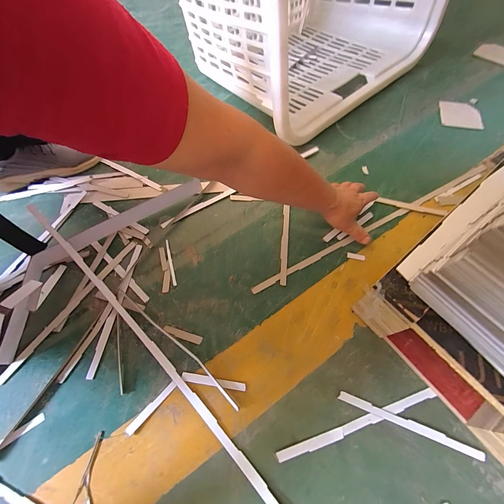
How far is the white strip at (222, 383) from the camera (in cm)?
37.5
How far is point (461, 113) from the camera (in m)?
0.62
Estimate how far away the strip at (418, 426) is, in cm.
34.4
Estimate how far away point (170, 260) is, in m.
0.46
